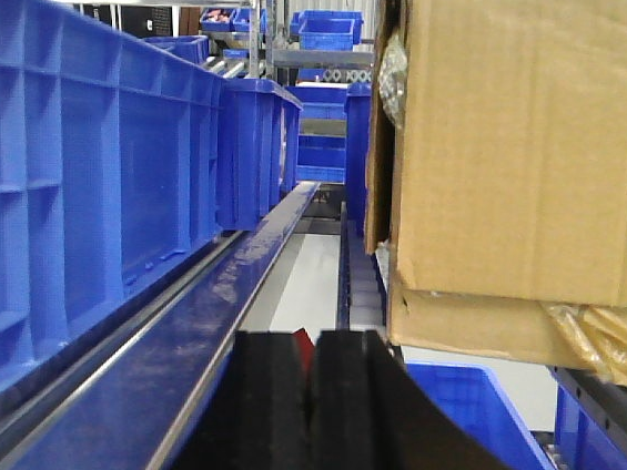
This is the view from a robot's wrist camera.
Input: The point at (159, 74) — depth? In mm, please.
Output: The depth is 364mm.
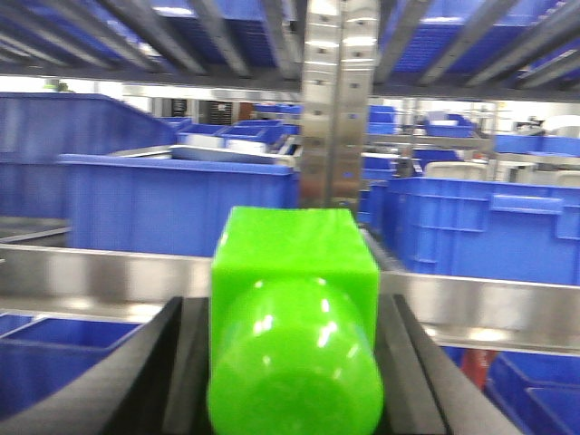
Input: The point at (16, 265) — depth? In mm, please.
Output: The depth is 646mm.
